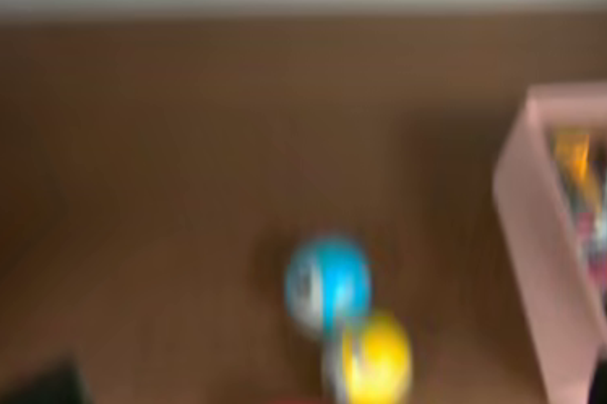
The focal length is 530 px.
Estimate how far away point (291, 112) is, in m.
0.487
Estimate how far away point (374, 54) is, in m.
0.529
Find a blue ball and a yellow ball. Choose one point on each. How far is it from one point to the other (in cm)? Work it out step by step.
Blue ball: at (330, 273), depth ≈ 33.9 cm
Yellow ball: at (369, 349), depth ≈ 31.4 cm
Offset in the image plane ≈ 4.8 cm
Depth offset = 33.9 - 31.4 = 2.5 cm
Distance = √(offset in the image plane² + depth offset²) = √(4.8² + 2.5²) = 5.4 cm
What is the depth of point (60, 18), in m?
0.558
